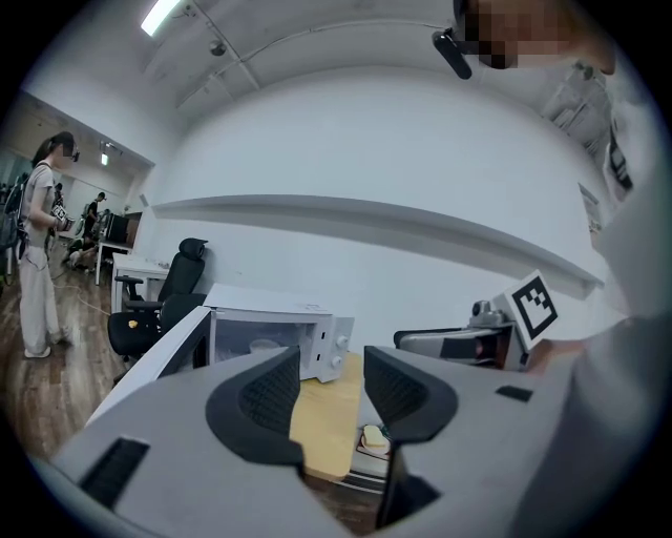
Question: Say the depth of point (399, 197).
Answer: 65.9 centimetres

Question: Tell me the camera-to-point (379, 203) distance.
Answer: 69.2 centimetres

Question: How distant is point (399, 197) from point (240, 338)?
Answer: 91.6 centimetres

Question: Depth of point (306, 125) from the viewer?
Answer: 85.6 centimetres

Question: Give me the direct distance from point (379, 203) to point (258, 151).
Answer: 97.3 centimetres

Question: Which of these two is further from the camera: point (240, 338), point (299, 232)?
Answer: Point (299, 232)

